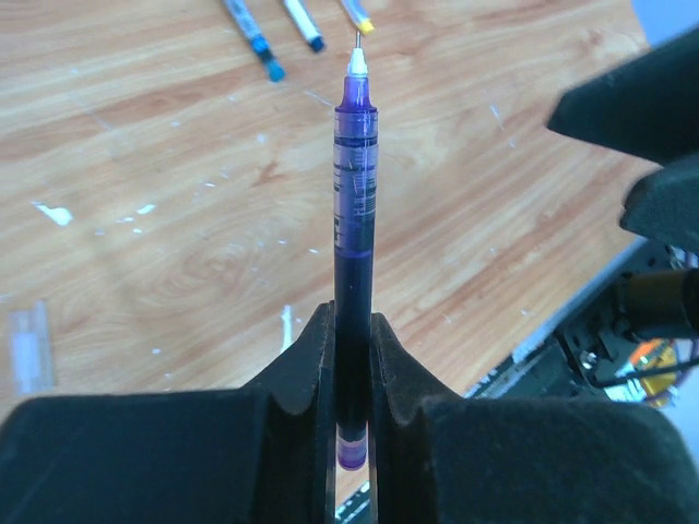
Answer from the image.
The depth of the purple pen at x=354, y=186 is 93 millimetres.
The z-distance from the camera to the spot at pixel x=103, y=218 is 226 millimetres.
In the comparison between the spot at pixel x=607, y=191 and the spot at pixel x=434, y=391, the closer to the camera is the spot at pixel x=434, y=391.
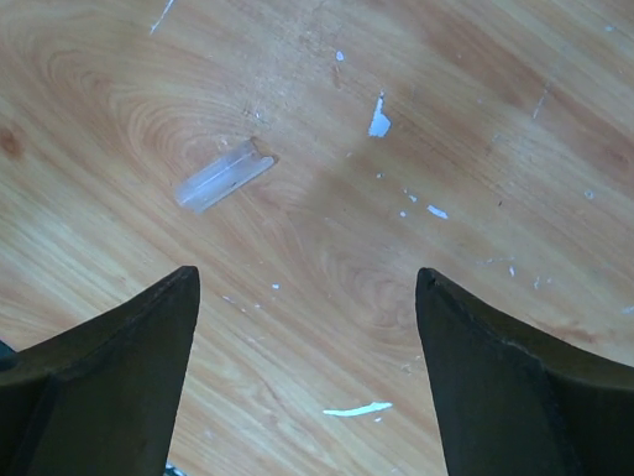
The depth of the wooden table at x=512, y=69 is 164 millimetres.
The z-distance from the camera to the spot at pixel x=73, y=255 is 237 millimetres.
In the comparison between the spot at pixel x=375, y=205 and the spot at pixel x=21, y=312, the closer to the camera is the spot at pixel x=375, y=205.
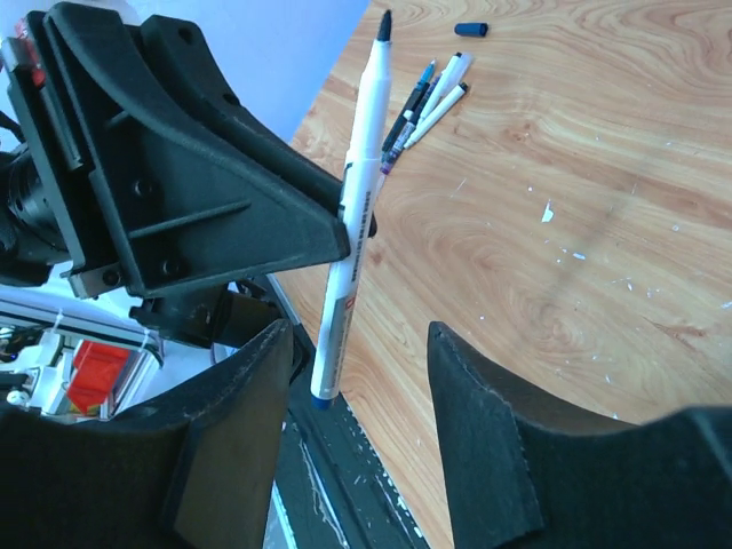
The depth of the spot at pixel x=661, y=175 is 262 millimetres.
The z-distance from the camera to the dark cap at x=470, y=29 is 434 millimetres.
In the comparison between the spot at pixel x=506, y=434 and the loose pens at x=432, y=92, the closer to the camera is the spot at pixel x=506, y=434.
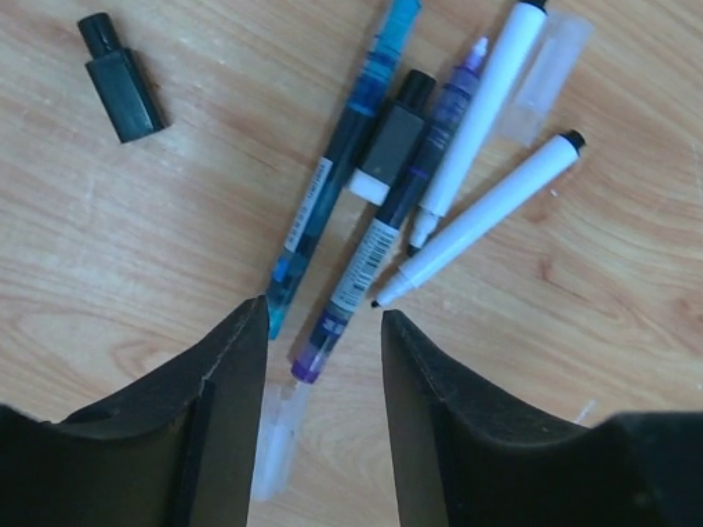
The depth of the spot at pixel x=207, y=268 is 169 millimetres.
The z-distance from the camera to the blue pen at x=345, y=148 is 158 millimetres.
In the comparison between the spot at pixel x=7, y=47 and the spot at pixel x=540, y=293, the closer to the camera is the spot at pixel x=7, y=47.
